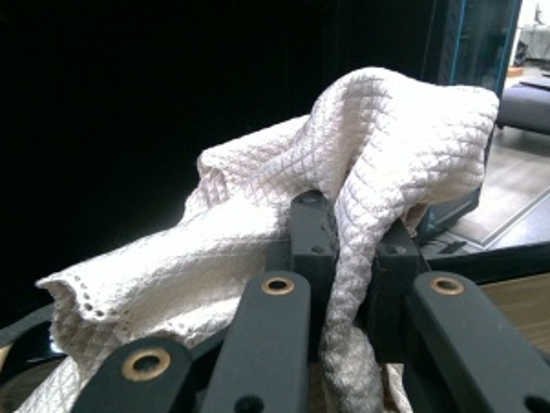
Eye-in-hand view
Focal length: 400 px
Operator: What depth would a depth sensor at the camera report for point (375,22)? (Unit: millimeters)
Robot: 1382 mm
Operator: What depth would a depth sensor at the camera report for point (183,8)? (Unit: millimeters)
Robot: 1096 mm
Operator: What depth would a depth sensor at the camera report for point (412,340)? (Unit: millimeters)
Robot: 75 mm
